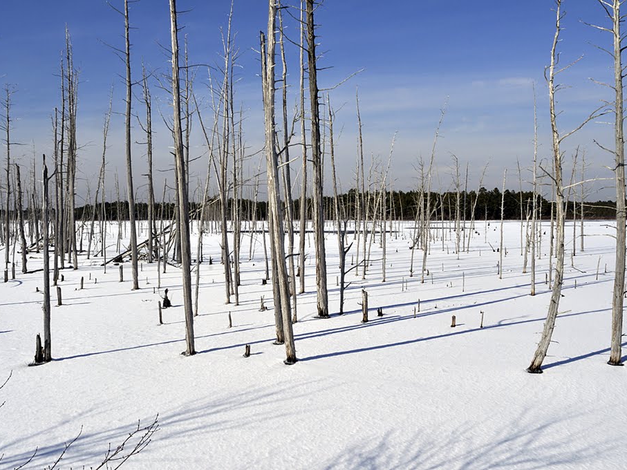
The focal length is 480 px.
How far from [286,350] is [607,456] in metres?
4.03

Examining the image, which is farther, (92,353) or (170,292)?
(170,292)

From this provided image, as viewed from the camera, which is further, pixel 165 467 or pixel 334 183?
pixel 334 183

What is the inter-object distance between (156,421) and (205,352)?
8.30 feet

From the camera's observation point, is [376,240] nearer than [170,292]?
No

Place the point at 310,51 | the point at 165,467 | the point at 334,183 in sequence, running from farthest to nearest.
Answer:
the point at 334,183 → the point at 310,51 → the point at 165,467

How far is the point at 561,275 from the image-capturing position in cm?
632

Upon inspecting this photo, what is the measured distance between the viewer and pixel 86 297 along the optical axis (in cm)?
1286

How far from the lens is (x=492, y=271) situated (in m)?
17.3

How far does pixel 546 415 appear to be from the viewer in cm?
500

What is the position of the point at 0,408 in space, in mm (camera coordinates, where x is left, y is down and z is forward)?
(3534, 1964, 5520)

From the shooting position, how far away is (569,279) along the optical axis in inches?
597

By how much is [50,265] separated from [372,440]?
65.2 ft

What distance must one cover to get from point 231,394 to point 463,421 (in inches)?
105

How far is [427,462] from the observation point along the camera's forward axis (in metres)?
4.15

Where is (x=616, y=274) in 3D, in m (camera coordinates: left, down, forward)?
(-4.08, 0.53, 6.31)

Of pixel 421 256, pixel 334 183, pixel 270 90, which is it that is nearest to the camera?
pixel 270 90

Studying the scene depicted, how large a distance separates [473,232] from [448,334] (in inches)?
1308

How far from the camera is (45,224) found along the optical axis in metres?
8.93

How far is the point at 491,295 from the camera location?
12.4 m

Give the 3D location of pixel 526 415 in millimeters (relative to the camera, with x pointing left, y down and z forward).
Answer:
(-2256, 1908, 5002)

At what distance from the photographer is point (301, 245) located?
37.6ft

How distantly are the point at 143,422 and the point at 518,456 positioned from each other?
3695mm
